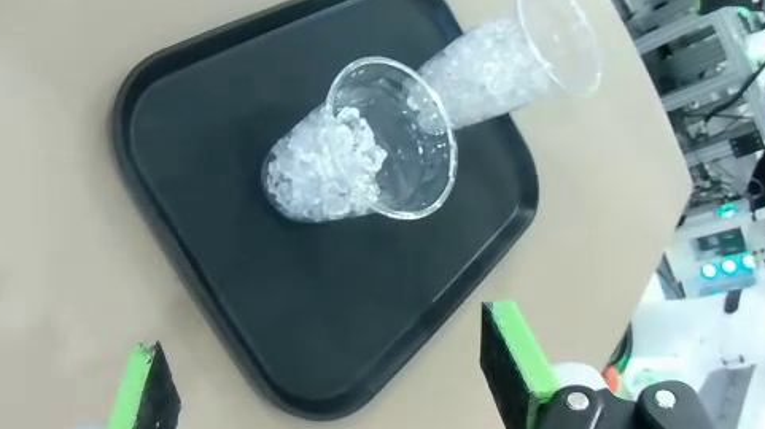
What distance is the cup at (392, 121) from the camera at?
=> Depth: 34.3 cm.
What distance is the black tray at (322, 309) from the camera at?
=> Depth: 39.0 cm.
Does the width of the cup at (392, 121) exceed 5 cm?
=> yes
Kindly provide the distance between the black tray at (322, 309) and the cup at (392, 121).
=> Best guess: 14.0 cm.
